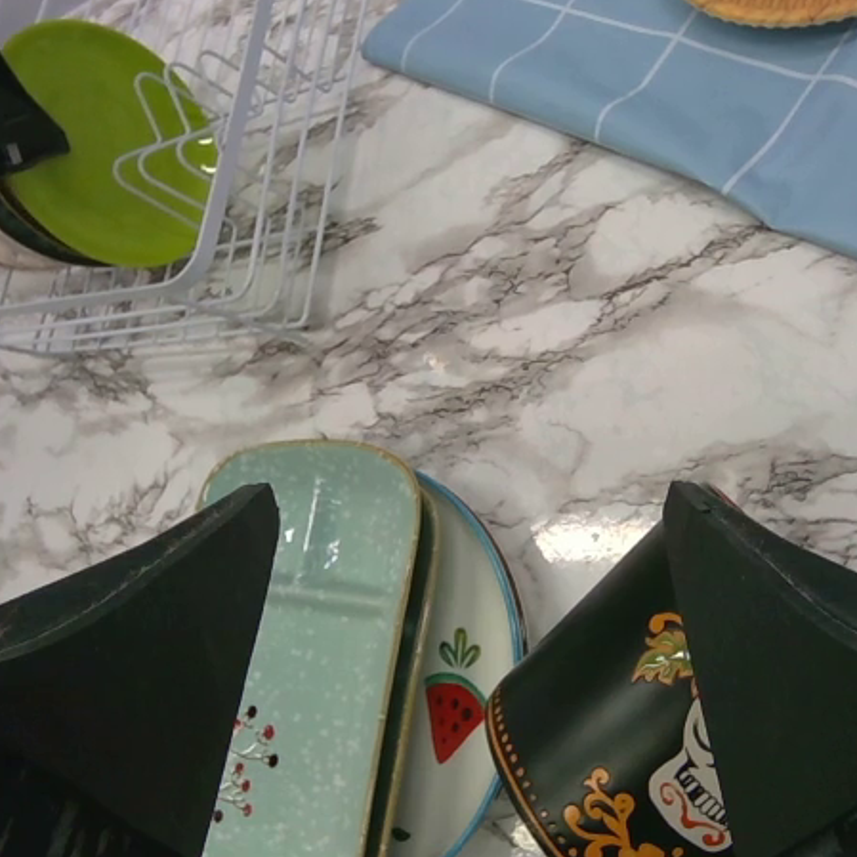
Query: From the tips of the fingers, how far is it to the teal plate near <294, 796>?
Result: 247 mm
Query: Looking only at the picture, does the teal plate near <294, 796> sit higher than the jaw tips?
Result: no
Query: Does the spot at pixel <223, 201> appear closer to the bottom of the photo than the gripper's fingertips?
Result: no
